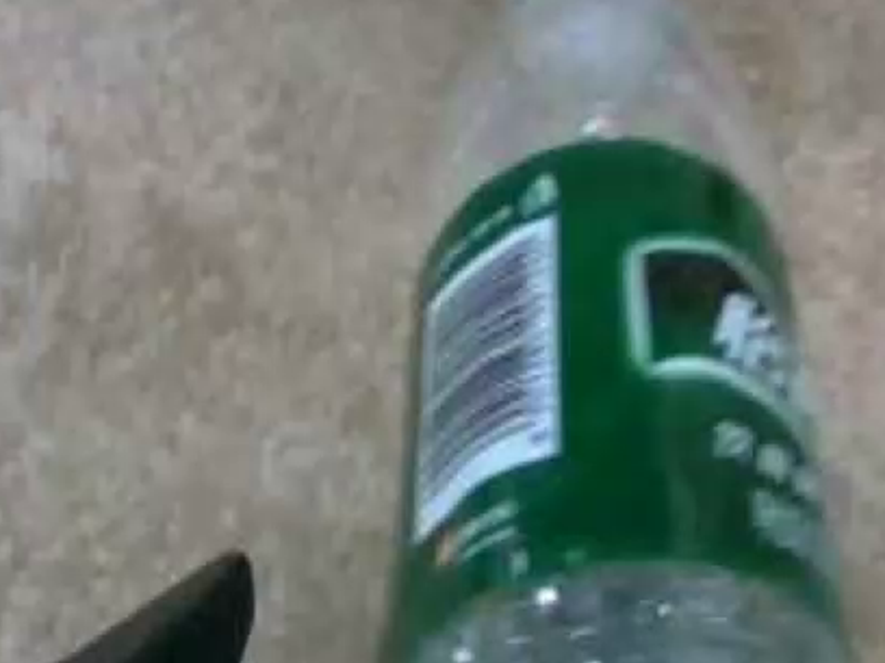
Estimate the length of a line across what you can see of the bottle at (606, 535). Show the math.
True size ≈ 5.3 cm
Edge pixels: (400, 535), (825, 535)
Apparent size = 825 − 400 = 425 px
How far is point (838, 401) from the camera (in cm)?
20.9
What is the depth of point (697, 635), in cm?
11.8
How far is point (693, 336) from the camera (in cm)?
13.5
